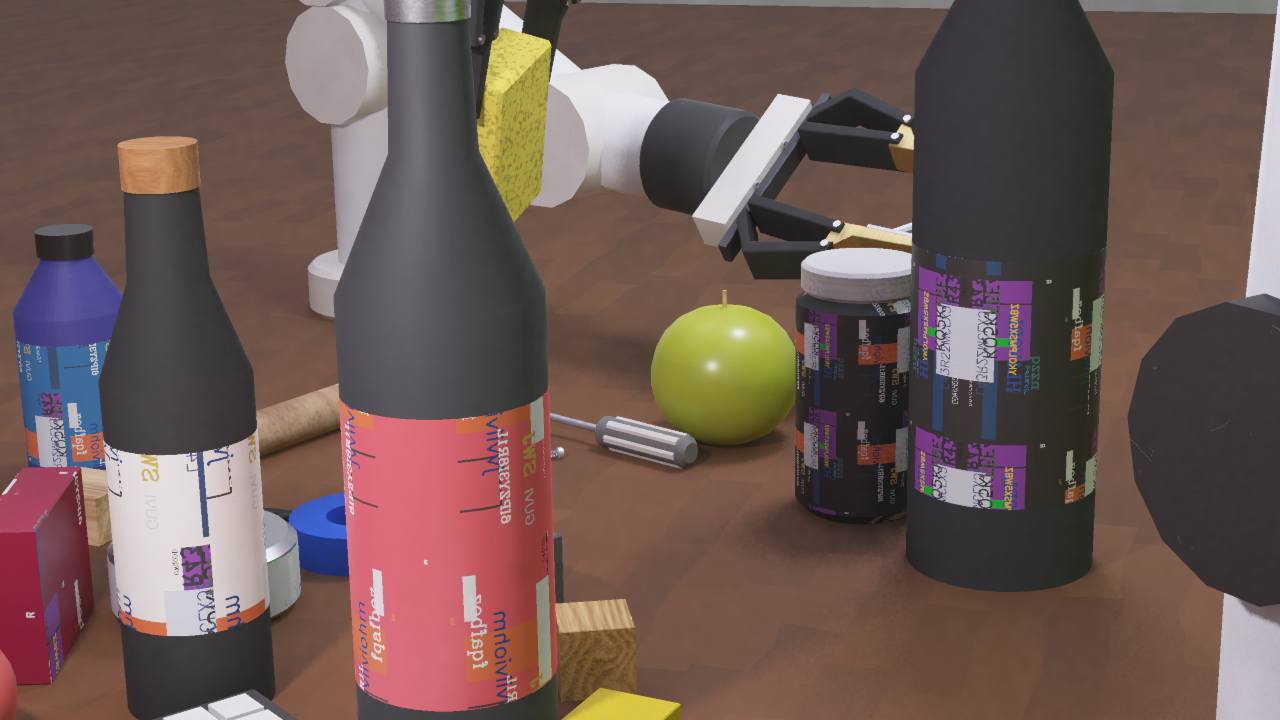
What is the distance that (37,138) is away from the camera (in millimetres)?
2215

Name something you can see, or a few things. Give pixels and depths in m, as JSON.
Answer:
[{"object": "cube", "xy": [595, 648], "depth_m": 0.845}, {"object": "box", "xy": [43, 571], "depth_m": 0.866}]

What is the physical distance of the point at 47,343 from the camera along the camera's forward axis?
108.3cm

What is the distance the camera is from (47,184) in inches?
77.21

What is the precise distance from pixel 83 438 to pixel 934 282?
1.515 ft

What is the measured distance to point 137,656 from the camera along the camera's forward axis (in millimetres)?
831

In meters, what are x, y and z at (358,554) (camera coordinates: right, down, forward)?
(-0.102, 0.070, 0.752)

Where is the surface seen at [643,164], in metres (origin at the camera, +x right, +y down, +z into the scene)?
(0.002, -0.119, 1.267)

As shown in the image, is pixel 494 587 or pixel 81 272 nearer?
pixel 494 587

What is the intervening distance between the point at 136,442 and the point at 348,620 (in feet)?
0.562

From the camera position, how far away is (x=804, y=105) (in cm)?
126.2

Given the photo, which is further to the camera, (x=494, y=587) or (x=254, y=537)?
(x=254, y=537)

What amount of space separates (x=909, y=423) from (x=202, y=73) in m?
1.883

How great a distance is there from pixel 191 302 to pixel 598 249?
86.8 centimetres

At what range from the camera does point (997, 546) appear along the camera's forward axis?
949 mm

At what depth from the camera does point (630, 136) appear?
1277mm

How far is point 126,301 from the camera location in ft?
2.636

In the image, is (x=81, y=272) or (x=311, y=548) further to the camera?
(x=81, y=272)
